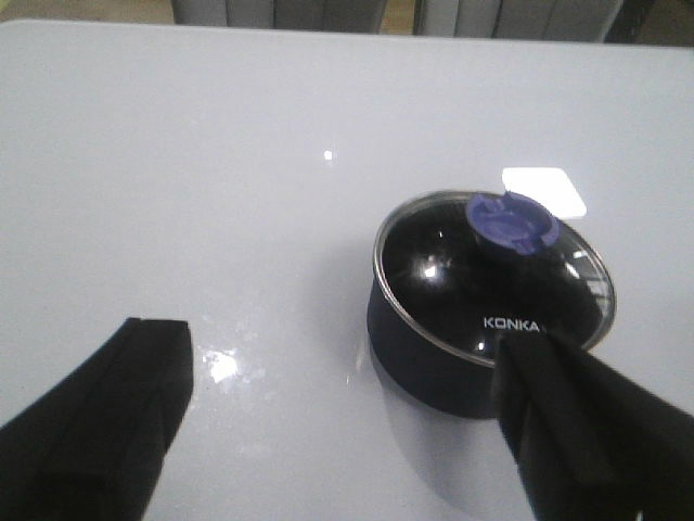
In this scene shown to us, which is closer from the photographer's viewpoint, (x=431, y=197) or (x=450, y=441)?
(x=450, y=441)

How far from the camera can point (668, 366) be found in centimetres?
44.8

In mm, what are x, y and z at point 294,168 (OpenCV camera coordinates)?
(-59, -74, 585)

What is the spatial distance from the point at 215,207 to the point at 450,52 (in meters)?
0.488

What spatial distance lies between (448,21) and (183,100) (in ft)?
2.683

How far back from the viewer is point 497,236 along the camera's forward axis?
1.118 ft

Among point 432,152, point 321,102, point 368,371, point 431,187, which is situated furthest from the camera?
point 321,102

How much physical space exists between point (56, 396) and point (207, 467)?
0.996ft

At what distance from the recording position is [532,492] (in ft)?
0.298

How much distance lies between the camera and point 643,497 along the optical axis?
73mm

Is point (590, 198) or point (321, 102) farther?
point (321, 102)

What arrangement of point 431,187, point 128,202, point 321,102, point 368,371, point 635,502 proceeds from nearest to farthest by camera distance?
point 635,502
point 368,371
point 128,202
point 431,187
point 321,102

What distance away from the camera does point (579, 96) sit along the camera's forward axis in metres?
0.767

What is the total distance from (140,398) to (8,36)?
0.818m

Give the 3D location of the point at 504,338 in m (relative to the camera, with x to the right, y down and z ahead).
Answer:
(0.031, 0.020, 0.106)

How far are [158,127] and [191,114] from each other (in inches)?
1.74

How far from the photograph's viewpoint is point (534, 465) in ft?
0.291

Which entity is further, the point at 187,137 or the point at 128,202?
the point at 187,137

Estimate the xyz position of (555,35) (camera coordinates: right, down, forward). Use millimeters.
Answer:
(502, -486, 1298)

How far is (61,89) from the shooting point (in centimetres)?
64.5

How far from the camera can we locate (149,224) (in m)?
0.505

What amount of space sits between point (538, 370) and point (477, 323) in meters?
0.251

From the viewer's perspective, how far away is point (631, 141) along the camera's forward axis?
0.692 m
